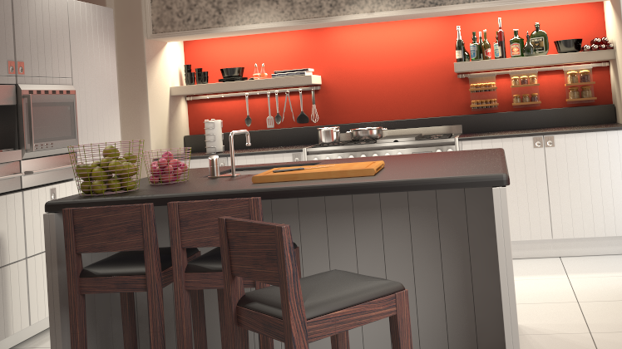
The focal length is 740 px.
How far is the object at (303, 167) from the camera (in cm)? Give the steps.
Opposite edges: (270, 170), (332, 165)
Physical span ≈ 29.4 cm
Span in the image = √((332 - 270)² + (170 - 165)²) = 62 px
Depth = focal length × physical span / span in the image = 740 × 29.4 / 62 = 350.9 cm
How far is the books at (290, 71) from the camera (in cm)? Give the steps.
Opposite edges: (272, 73), (313, 71)
Physical span ≈ 38.9 cm
Span in the image = √((313 - 272)² + (73 - 71)²) = 41 px
Depth = focal length × physical span / span in the image = 740 × 38.9 / 41 = 702.1 cm
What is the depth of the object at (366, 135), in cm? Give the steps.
Opposite edges: (345, 132), (384, 131)
Physical span ≈ 34.6 cm
Span in the image = √((384 - 345)² + (132 - 131)²) = 39 px
Depth = focal length × physical span / span in the image = 740 × 34.6 / 39 = 656.5 cm
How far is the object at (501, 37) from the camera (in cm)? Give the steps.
Opposite edges: (500, 17), (500, 58)
Physical span ≈ 36.2 cm
Span in the image = 58 - 17 = 41 px
Depth = focal length × physical span / span in the image = 740 × 36.2 / 41 = 653.4 cm
